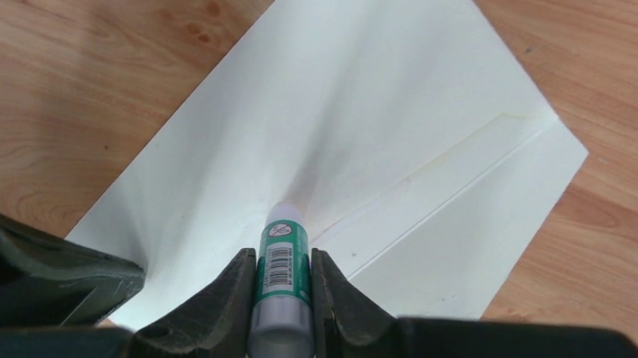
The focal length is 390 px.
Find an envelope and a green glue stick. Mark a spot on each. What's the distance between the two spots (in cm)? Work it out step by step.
Envelope: at (368, 116), depth ≈ 16.1 cm
Green glue stick: at (281, 337), depth ≈ 10.5 cm
Difference across the image ≈ 8.2 cm
Depth difference = 16.1 − 10.5 = 5.6 cm
Straight-line distance = √(difference across the image² + depth difference²) = √(8.2² + 5.6²) = 9.9 cm
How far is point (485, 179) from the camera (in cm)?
16.5
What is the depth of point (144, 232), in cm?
18.7
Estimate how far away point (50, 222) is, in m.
0.189
